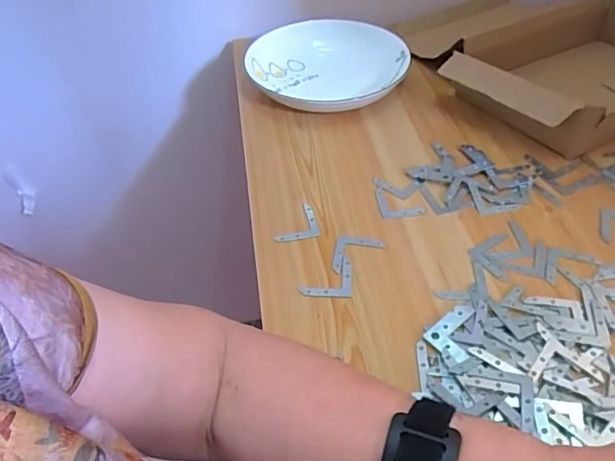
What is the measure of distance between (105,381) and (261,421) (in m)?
0.090

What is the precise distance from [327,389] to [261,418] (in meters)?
0.041

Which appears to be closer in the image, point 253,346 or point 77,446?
point 77,446

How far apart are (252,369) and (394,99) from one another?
17.26 inches

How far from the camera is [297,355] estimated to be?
31.0 centimetres

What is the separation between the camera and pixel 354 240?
1.508ft

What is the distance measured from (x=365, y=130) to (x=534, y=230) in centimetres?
21.8

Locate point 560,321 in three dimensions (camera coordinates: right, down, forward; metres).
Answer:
(0.194, 0.070, 0.390)

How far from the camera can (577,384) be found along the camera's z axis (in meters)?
0.352

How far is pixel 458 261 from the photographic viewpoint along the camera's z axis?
441 mm

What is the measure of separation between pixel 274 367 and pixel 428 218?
24.1 centimetres

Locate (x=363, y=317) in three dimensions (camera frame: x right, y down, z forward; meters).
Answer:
(0.044, 0.068, 0.402)

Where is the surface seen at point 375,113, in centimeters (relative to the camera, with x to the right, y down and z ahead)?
(8.2, -14.1, 61.4)

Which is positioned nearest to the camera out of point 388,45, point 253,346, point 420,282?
point 253,346

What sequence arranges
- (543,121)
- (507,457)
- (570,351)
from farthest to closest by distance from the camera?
1. (543,121)
2. (570,351)
3. (507,457)

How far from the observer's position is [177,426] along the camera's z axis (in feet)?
0.930

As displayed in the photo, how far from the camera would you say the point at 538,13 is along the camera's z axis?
702mm

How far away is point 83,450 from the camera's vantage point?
0.196 m

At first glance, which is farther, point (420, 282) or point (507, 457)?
point (420, 282)

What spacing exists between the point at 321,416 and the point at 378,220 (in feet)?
0.778

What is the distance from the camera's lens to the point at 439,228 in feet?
1.543

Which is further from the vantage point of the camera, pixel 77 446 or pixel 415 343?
pixel 415 343

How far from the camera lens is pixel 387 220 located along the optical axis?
1.570 feet
